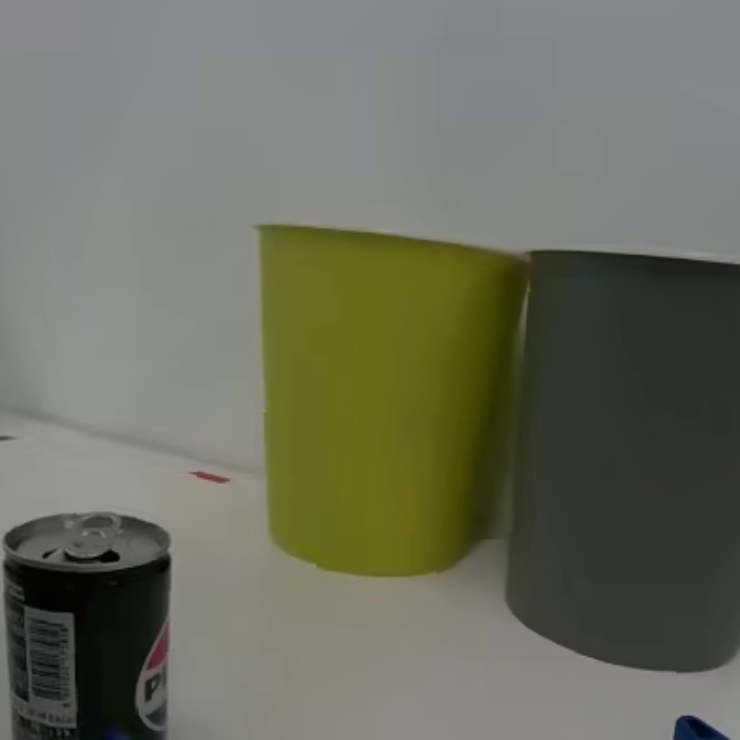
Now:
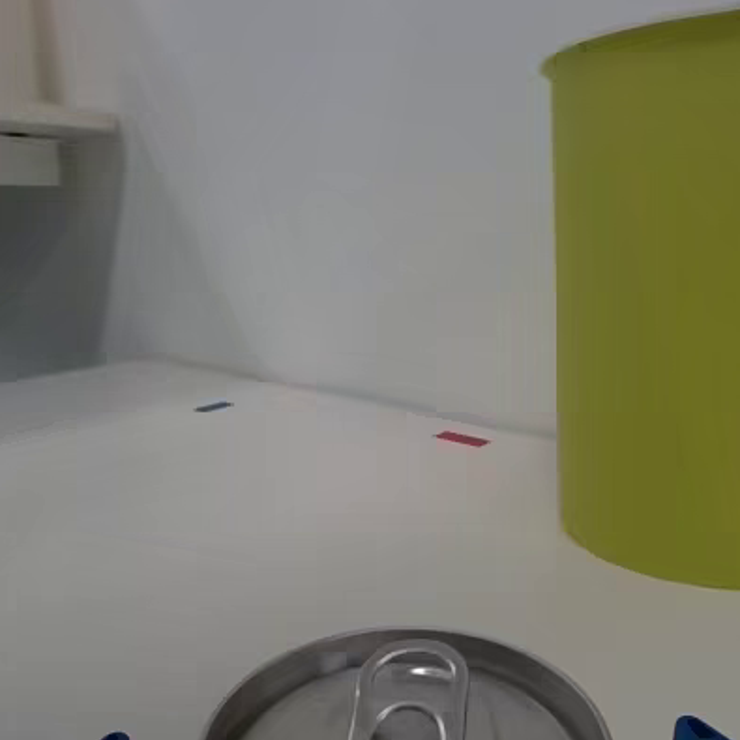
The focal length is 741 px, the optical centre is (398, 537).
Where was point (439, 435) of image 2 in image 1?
[192, 473]
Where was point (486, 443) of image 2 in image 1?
[227, 480]
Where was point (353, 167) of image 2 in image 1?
[133, 256]
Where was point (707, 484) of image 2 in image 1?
[352, 504]
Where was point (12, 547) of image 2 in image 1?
out of view
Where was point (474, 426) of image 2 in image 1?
[221, 468]
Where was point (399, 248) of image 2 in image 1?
[169, 324]
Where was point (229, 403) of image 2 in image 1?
[12, 437]
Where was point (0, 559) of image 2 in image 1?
out of view
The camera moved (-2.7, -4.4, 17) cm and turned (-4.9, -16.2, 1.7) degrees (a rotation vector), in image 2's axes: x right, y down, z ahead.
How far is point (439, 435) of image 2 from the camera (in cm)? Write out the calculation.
Match in image 1: (192, 473)
Lens distortion: small
Corrected for the turn = (192, 473) rotated by (4.9, 16.2, -1.7) degrees = (403, 415)
Parallax in x = 403 - 439 = -36 px
Pixels from centre = 403 - 398 = 5 px
Depth = (focal length × move right - pixels from centre × move ahead) / parallax = (741 × (-2.7) - 5 × 17) / (-36) = (-2000.7 - 85) / (-36) = -2085.7 / (-36) = 57.9 cm
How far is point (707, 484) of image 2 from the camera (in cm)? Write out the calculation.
Match in image 1: (352, 504)
Lens distortion: small
Corrected for the turn = (352, 504) rotated by (4.9, 16.2, -1.7) degrees = (563, 436)
Parallax in x = 563 - 707 = -144 px
Pixels from centre = 563 - 398 = 165 px
Depth = (focal length × move right - pixels from centre × move ahead) / parallax = (741 × (-2.7) - 165 × 17) / (-144) = (-2000.7 - 2805) / (-144) = -4805.7 / (-144) = 33.4 cm
